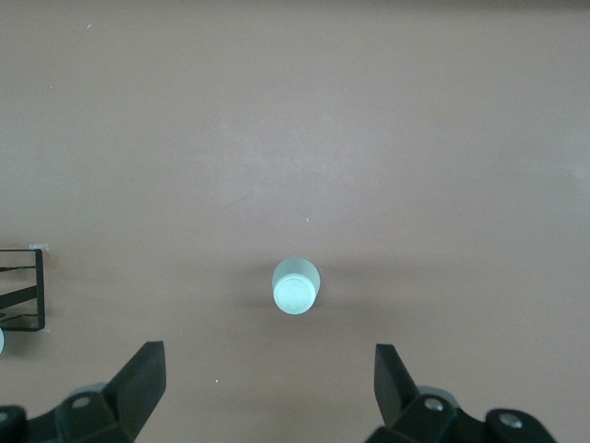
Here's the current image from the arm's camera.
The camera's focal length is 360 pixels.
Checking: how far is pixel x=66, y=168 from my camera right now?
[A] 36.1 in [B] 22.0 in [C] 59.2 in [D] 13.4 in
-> [B]
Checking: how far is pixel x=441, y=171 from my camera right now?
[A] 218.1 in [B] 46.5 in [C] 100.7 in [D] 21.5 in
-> [D]
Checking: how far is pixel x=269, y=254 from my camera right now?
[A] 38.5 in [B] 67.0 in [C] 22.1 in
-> [C]
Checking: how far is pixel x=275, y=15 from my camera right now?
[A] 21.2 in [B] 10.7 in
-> [A]
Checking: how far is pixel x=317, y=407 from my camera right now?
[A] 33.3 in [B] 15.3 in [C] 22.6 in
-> [C]
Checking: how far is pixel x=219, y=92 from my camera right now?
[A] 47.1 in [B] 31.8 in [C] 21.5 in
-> [C]
